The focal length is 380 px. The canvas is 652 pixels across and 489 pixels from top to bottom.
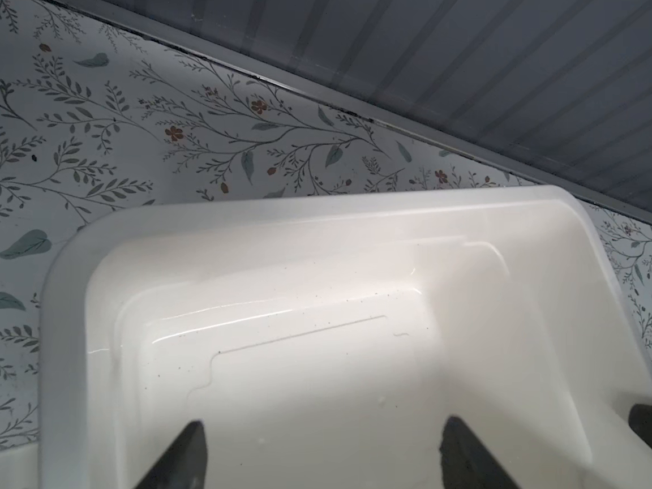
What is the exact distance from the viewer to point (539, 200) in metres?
0.282

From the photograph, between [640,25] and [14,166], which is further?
[640,25]

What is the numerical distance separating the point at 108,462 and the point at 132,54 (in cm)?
33.0

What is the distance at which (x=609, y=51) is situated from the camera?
406 mm

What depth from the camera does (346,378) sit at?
341 mm

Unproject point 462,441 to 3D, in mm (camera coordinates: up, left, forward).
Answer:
(-40, -30, 86)

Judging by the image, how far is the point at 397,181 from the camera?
1.456 feet

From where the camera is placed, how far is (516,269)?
0.332 m

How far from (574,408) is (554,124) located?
0.368m

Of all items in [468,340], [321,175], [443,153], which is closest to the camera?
[468,340]

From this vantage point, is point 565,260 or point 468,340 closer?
point 565,260

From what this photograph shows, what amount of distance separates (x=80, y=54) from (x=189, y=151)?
12.5 centimetres

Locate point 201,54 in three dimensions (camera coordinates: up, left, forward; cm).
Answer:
(19.6, 13.7, 40.8)

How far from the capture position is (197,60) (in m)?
0.381

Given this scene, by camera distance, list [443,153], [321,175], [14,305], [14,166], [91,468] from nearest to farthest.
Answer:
1. [91,468]
2. [14,305]
3. [14,166]
4. [321,175]
5. [443,153]

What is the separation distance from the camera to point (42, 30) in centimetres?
32.5

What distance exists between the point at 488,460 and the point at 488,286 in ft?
0.951

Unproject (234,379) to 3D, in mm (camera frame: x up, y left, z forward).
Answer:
(-97, 72, 303)

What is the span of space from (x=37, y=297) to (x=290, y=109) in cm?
27.8

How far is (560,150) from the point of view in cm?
56.2

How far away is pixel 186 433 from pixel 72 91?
1.115 ft

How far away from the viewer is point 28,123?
30.1 cm

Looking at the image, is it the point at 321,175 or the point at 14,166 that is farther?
the point at 321,175
